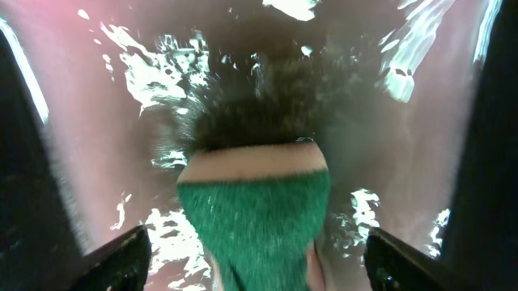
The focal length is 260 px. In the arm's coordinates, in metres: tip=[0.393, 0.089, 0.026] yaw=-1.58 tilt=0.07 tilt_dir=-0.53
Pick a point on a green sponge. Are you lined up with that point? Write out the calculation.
Green sponge: at (255, 222)
Going straight down, the gripper lands at: (256, 240)
Gap right in the image ≈ 0.000 m
Gap up in the image ≈ 0.011 m
Image right, in the arm's axes = (cos(yaw), sin(yaw)) = (cos(-1.58), sin(-1.58)) = (-0.009, -1.000)
Image up, in the arm's axes = (-sin(yaw), cos(yaw)) = (1.000, -0.009)
Move = gap right · image right + gap up · image up = 0.000 · (-0.009, -1.000) + 0.011 · (1.000, -0.009) = (0.011, 0.000) m
Goal = tip + move = (0.393, 0.089) + (0.011, 0.000) = (0.404, 0.089) m
Distance to move = √(0.011² + 0.000²) = 0.011 m
Lined up (within 0.02 m)? 0.011 < 0.02, so yes
